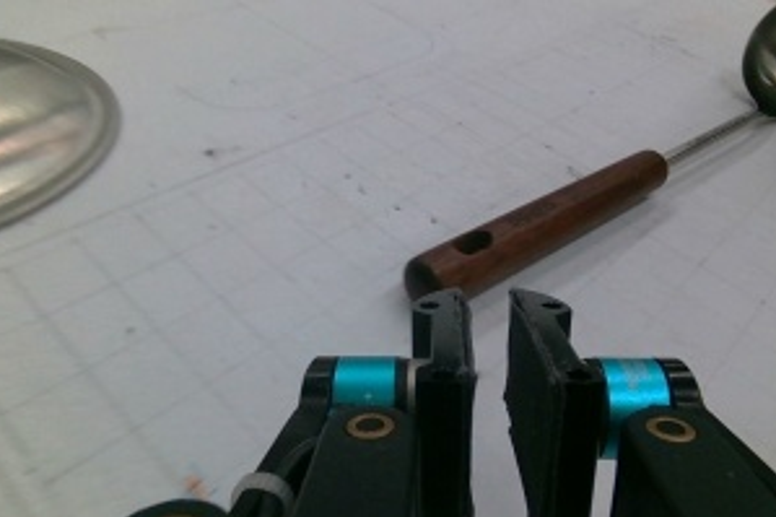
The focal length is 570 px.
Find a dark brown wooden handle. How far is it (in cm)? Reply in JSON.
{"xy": [473, 261], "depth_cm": 17.2}
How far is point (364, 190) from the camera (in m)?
0.212
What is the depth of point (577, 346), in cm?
17.3
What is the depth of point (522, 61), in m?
0.312
